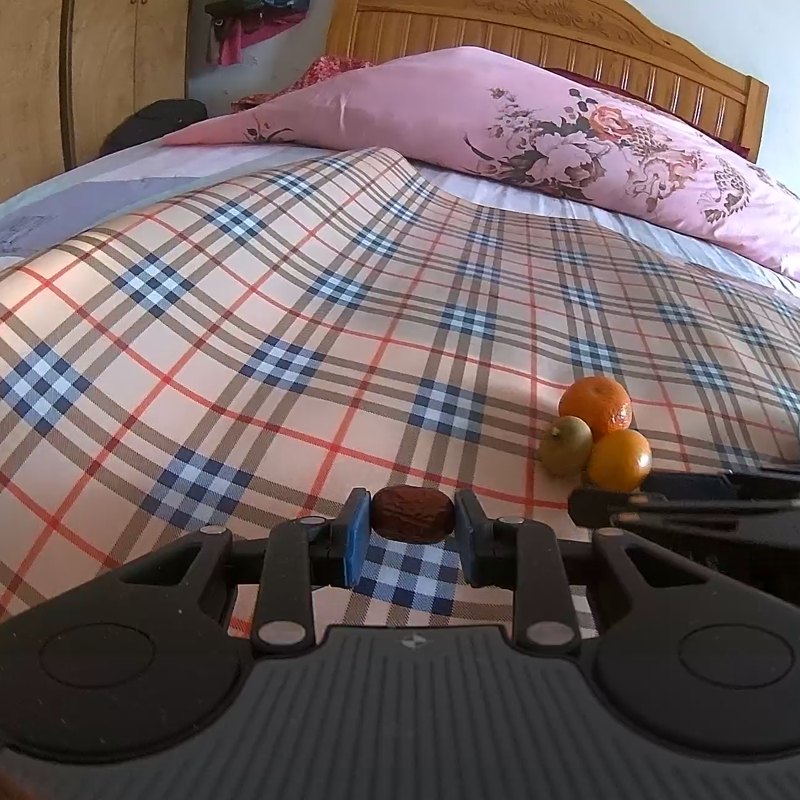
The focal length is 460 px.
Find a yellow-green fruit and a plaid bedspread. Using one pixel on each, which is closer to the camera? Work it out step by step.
Yellow-green fruit: at (565, 448), depth ≈ 22.6 cm
Plaid bedspread: at (244, 351), depth ≈ 25.7 cm
Compare the depths: 22.6 < 25.7
Closer to the camera: yellow-green fruit
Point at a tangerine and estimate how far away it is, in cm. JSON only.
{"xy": [599, 401], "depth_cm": 23.8}
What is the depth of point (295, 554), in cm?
8.4
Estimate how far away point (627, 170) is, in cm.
67.8
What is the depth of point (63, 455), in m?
0.160
